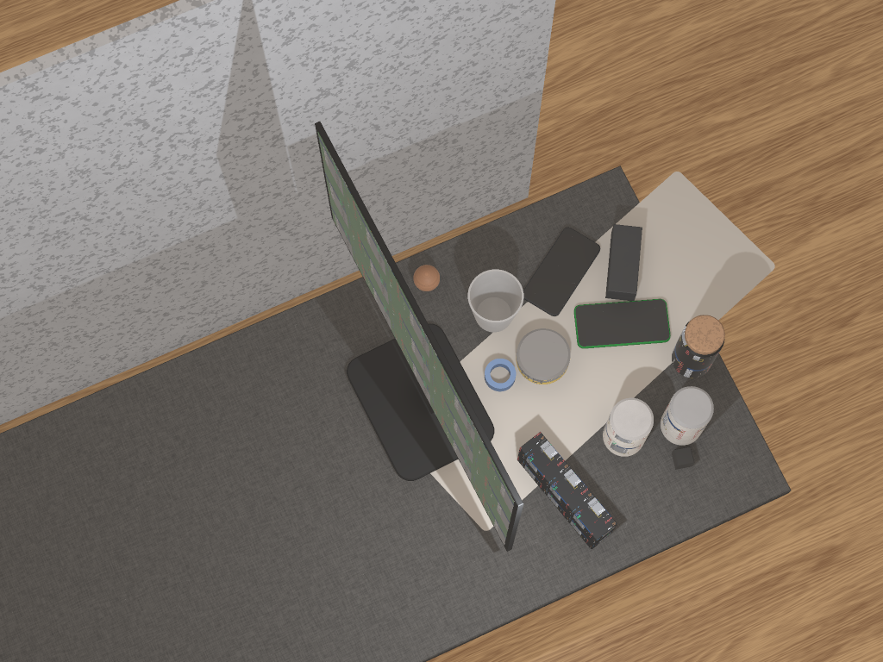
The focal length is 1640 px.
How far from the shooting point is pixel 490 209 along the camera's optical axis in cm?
354.0

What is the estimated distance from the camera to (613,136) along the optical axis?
142.35 inches

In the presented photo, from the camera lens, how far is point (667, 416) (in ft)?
8.24

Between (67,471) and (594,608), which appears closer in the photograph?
(67,471)

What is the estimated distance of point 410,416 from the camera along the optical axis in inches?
101.85

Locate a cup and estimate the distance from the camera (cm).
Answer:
[495,299], 264.9 cm

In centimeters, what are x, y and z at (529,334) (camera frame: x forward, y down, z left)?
(259.9, 0.6, -13.8)

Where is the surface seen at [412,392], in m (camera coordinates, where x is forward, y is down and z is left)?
(2.598, 0.097, 0.046)

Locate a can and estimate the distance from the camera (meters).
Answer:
[628,427], 2.469 meters

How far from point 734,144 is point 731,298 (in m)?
1.04

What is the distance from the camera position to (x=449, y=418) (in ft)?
7.53

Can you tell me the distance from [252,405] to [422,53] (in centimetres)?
63.5

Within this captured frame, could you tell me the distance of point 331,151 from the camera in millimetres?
2184

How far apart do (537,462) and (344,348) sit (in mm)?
375

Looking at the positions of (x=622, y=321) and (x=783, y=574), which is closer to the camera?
(x=622, y=321)

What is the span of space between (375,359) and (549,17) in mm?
659

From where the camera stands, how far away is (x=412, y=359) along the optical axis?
2.39 meters

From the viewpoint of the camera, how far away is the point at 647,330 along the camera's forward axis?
8.627 ft
